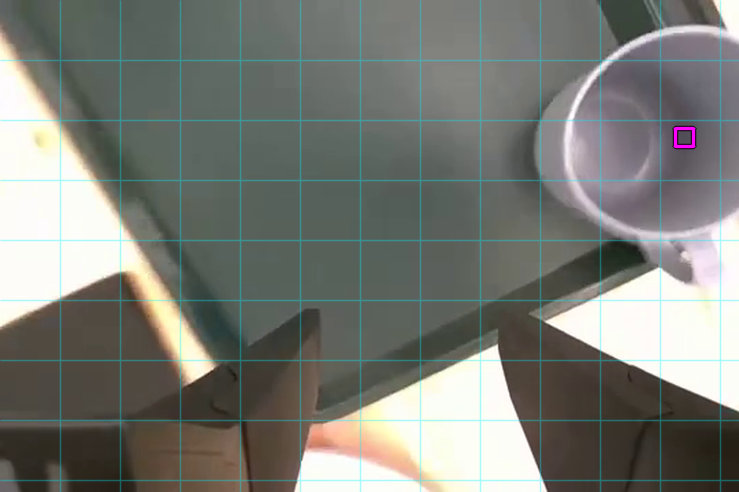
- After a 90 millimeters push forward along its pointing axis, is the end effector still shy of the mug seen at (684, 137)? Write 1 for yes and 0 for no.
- 1
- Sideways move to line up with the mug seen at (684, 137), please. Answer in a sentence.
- The sideways correction needed to align the end effector with the mug seen at (684, 137) is 168 millimeters right.
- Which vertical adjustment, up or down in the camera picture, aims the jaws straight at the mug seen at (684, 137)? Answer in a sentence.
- Going by the hand-eye camera, the hand must shift toward the mug seen at (684, 137) up.
